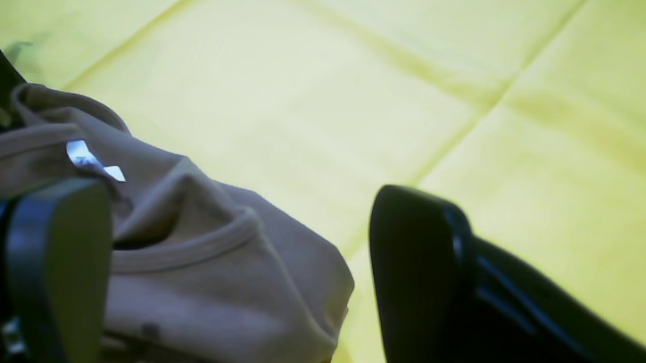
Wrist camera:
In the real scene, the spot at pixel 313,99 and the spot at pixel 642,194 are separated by 22.3 cm, point to point.
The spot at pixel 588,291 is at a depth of 31.3 cm.
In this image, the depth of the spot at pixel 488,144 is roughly 36.5 cm.
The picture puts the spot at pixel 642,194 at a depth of 35.8 cm.
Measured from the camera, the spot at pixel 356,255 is 30.3 cm away.
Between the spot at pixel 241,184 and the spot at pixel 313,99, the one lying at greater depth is the spot at pixel 313,99.
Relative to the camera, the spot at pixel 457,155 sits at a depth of 35.6 cm.
